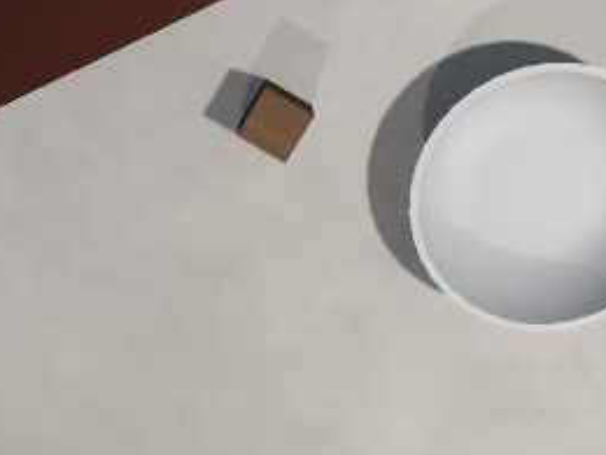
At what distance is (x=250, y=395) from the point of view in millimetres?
400

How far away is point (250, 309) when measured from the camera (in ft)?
1.27

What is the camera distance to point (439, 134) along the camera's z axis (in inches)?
13.57

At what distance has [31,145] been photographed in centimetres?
36.4

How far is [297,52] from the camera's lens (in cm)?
35.6

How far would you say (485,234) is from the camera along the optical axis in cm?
37.7

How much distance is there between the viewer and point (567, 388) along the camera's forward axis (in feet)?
1.32

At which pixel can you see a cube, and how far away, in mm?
(276, 120), 343 mm

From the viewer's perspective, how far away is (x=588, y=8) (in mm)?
355

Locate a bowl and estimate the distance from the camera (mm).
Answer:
[551, 197], 374 mm
